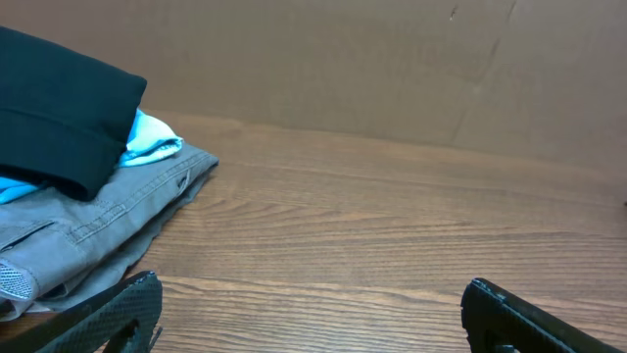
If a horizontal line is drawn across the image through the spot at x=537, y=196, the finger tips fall below it.
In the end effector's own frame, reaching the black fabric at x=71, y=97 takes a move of 0.219 metres to the left, 0.012 metres up and 0.215 metres forward.
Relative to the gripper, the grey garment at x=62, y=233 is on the left.
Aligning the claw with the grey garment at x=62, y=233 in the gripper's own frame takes 0.171 metres to the left and 0.056 metres down.
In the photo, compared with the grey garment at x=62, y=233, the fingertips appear lower.
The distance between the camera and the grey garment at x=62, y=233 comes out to 0.214 metres.
